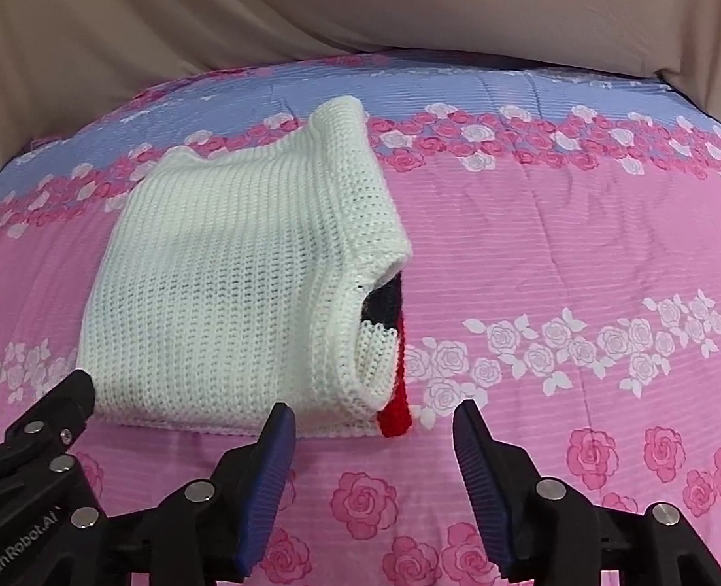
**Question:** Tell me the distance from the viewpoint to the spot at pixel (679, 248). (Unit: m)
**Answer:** 0.274

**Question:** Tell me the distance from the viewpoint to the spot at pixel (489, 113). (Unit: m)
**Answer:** 0.412

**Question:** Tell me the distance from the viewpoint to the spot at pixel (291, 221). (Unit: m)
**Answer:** 0.234

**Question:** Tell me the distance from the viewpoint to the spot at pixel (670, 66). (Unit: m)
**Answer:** 0.388

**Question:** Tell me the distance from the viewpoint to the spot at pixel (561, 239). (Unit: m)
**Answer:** 0.290

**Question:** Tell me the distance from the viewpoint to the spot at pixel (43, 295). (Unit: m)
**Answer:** 0.313

